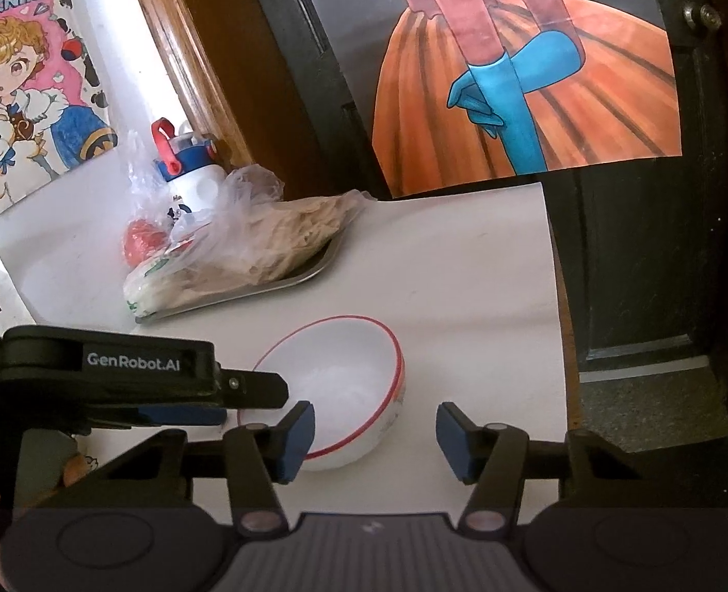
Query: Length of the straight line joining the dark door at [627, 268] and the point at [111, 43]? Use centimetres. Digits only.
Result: 107.7
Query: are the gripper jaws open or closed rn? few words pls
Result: Open, with a gap between them
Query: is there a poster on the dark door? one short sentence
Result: Yes, a colorful poster is stuck on the door.
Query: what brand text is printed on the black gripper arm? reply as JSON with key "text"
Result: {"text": "GenRobot.AI"}
